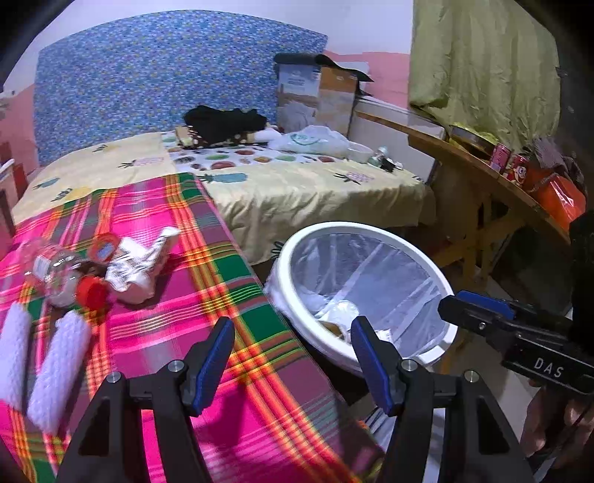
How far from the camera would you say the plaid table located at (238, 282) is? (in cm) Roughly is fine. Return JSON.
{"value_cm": 23}
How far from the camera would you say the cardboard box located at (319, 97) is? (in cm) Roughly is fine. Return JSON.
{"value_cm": 97}
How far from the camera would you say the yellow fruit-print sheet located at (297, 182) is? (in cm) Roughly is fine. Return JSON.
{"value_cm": 68}
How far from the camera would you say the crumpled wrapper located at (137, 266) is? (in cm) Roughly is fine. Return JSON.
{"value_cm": 17}
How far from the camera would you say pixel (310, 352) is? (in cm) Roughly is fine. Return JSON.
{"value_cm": 20}
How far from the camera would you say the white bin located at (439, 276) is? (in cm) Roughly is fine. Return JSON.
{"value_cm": 29}
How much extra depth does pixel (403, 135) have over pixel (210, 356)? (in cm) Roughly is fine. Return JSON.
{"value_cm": 92}
